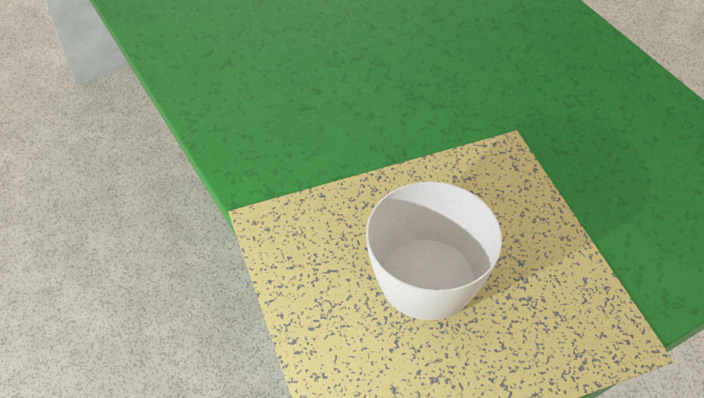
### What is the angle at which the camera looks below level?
52°

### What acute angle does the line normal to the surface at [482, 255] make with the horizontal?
13°

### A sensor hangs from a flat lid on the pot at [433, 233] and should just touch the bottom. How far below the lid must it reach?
85 mm

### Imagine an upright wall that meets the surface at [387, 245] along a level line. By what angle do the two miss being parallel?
14°

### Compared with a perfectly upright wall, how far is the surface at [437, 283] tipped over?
90°

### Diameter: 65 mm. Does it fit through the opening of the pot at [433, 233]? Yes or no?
yes

